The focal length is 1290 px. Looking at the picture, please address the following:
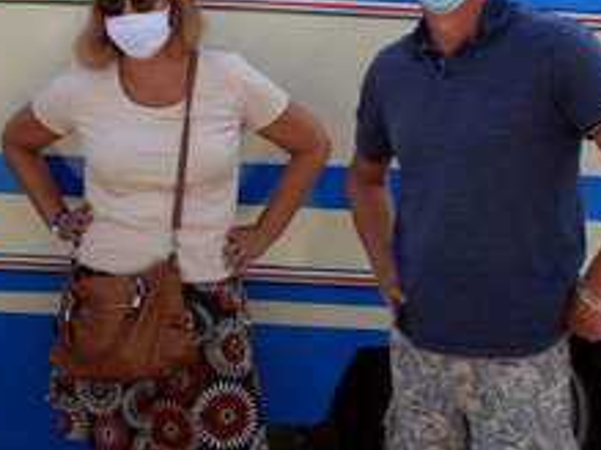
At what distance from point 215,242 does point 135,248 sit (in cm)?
21

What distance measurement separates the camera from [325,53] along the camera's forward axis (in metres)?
3.74

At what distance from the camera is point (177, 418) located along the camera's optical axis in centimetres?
332

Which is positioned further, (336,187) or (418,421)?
(336,187)

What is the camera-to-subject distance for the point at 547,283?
2696 millimetres

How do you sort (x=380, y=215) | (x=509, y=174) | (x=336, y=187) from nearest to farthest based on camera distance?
(x=509, y=174) < (x=380, y=215) < (x=336, y=187)

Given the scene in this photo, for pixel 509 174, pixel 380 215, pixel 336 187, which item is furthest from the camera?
pixel 336 187

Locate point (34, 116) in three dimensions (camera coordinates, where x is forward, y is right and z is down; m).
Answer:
(3.35, -0.70, -0.29)

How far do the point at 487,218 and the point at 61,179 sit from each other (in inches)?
59.2

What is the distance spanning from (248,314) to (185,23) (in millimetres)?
822

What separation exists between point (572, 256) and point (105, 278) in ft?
3.75

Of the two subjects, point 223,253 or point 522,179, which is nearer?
point 522,179

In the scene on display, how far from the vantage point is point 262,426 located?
3374 mm

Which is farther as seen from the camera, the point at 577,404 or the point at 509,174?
the point at 577,404

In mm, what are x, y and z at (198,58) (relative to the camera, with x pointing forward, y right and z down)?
(3241, -258, -421)

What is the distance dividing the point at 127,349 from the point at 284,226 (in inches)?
21.0

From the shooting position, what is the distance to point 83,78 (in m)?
3.25

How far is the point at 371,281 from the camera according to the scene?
12.6 feet

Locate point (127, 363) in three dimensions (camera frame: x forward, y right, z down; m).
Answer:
(3.17, -0.43, 0.34)

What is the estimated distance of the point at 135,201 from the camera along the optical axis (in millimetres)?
3235

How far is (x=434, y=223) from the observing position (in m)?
2.70

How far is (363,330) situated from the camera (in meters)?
3.88

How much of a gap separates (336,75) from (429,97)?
1.07 meters
